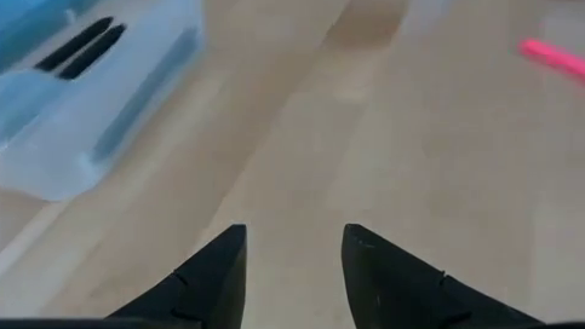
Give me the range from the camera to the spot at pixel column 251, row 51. 297 mm
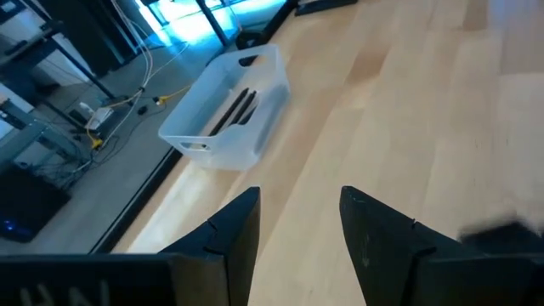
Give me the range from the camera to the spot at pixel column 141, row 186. 454 mm
